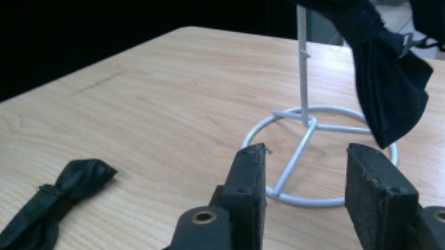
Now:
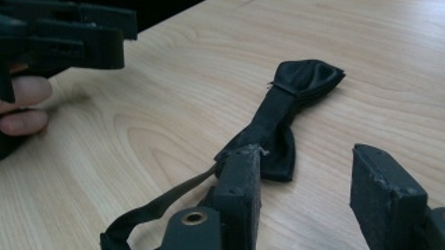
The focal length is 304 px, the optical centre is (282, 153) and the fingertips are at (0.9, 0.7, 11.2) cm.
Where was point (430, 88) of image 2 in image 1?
[180, 178]
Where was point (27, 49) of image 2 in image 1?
out of view
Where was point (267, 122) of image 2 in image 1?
[24, 223]
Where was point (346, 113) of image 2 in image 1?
[112, 203]
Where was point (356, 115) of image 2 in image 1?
[118, 205]
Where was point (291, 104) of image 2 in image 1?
[54, 203]
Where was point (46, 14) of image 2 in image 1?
out of view
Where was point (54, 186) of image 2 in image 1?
out of view
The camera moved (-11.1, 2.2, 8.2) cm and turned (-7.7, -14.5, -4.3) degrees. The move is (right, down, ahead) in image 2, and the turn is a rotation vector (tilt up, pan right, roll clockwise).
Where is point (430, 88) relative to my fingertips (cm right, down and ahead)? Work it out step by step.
In image 1: (180, 178)
Lens distortion: small
With the camera's turn undone = (180, 178) rotated by (7.7, 14.5, 4.3) degrees = (261, 132)
Disparity in x = 261 - 430 = -169 px
Pixels from centre = 261 - 282 = -21 px
Depth = (focal length * move right - pixels from centre * move ahead) / disparity = (304 * (-11.1) - (-21) * 8.2) / (-169) = (-3374.4 - (-172.2)) / (-169) = -3202.2 / (-169) = 18.9 cm
Right of the camera = (x - centre x) * depth / focal length = (430 - 282) * 18.9 / 304 = 9.2 cm
Down from the camera = (y - centre y) * depth / focal length = (88 - 153) * 18.9 / 304 = -4.0 cm
Offset = (right, down, depth) - fingertips = (9.2, -4.0, 18.9) - (0.9, 0.7, 11.2) = (8.3, -4.7, 7.7) cm
Between the fingers? no
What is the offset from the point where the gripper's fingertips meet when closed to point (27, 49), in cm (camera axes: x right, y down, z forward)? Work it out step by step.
In image 1: out of view, so can't triangulate
Estimated depth: about 15.5 cm
Right of the camera: about -13.2 cm
Down from the camera: about -5.4 cm
Offset = (right, down, depth) - fingertips = (-13.2, -5.4, 15.5) - (0.9, 0.7, 11.2) = (-14.1, -6.1, 4.3) cm
Between the fingers? no
